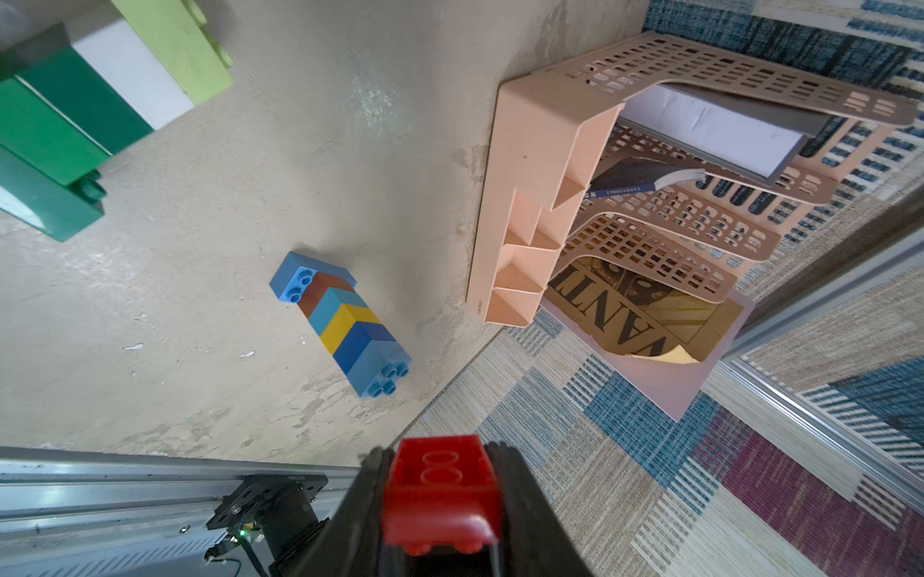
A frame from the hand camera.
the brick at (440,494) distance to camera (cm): 7.8
